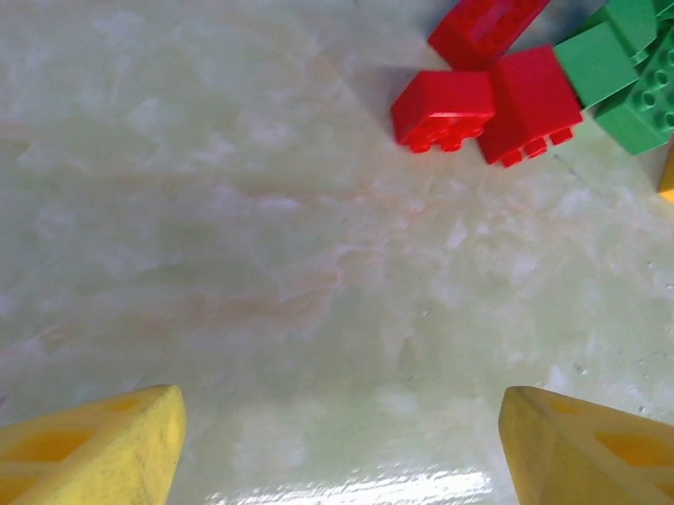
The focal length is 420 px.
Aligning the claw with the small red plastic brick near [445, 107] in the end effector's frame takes 40mm right and 43mm up.
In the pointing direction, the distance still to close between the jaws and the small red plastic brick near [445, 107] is 103mm.
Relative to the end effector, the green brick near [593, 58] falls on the right.
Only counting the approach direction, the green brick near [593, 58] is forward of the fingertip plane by 141mm.
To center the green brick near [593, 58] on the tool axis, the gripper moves 114mm right and 59mm up.
